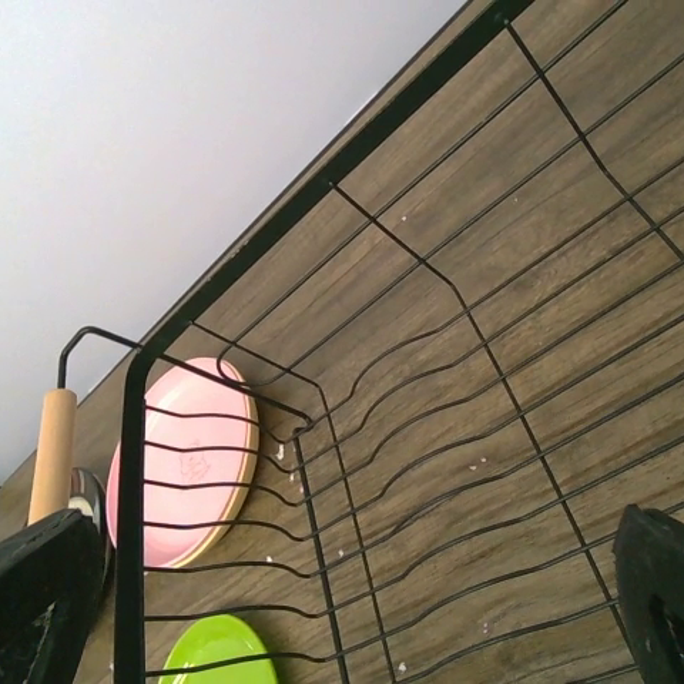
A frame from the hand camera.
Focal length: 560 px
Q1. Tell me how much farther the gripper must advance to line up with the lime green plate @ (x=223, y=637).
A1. 0.217 m

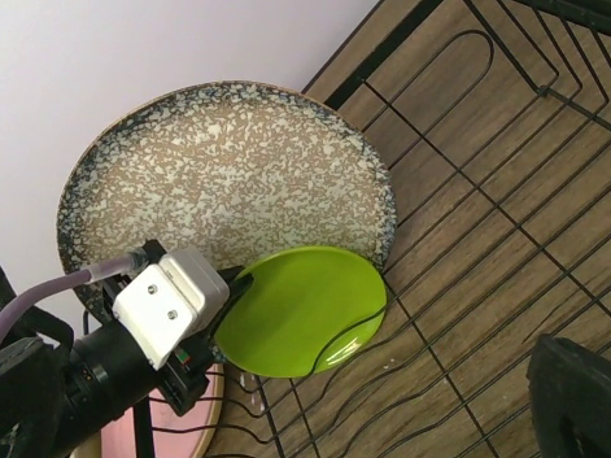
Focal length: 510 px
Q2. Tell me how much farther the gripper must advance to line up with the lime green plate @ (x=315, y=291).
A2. 0.293 m

